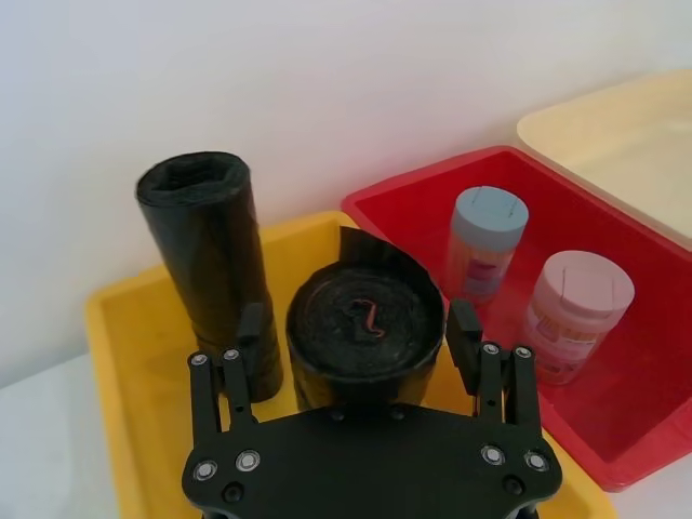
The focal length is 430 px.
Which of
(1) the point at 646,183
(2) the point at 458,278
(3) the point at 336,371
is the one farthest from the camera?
(1) the point at 646,183

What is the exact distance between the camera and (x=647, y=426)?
0.865 ft

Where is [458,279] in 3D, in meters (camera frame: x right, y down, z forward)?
(0.086, 0.014, 0.321)

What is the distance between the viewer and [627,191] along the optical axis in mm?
455

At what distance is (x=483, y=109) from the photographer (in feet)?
1.347

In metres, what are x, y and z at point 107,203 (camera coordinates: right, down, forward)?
(-0.141, -0.034, 0.250)

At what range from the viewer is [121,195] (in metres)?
0.253

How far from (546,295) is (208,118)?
229mm

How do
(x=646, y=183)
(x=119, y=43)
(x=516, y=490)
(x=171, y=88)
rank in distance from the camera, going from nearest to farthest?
(x=516, y=490), (x=119, y=43), (x=171, y=88), (x=646, y=183)

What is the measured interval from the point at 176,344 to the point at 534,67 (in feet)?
1.357

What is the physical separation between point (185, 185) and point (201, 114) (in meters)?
0.089

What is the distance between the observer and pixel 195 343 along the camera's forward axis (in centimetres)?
30.4

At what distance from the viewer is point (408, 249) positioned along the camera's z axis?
1.219 ft

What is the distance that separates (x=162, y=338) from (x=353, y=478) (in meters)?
0.227

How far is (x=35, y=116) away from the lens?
0.676 ft

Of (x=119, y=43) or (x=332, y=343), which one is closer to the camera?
(x=332, y=343)

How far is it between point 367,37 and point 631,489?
1.067ft

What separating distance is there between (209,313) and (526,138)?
0.348m

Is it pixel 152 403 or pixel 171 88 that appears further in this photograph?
pixel 152 403

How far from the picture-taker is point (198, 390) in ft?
0.454

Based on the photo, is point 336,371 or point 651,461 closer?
point 336,371

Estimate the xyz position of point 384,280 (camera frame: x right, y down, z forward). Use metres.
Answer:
(0.012, 0.006, 0.131)

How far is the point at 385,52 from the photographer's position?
309mm
